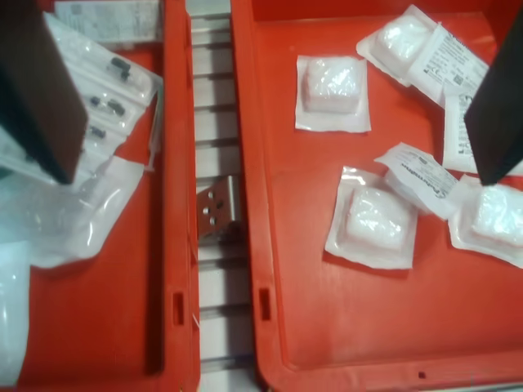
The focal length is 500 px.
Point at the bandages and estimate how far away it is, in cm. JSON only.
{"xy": [332, 85], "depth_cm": 46.3}
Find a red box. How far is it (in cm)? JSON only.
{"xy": [327, 311], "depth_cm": 39.7}
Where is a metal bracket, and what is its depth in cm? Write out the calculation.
Pixel: (219, 208)
Edge pixels: (218, 182), (220, 236)
Apparent span = sqrt((220 - 218)^2 + (236 - 182)^2) = 54 px
True span: about 4.5 cm
Distance from the camera = focal length * true span / apparent span = 500 * 4.5 / 54 = 41.7 cm
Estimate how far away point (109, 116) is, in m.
0.46
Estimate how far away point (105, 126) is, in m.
0.45
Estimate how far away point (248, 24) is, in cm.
43.6
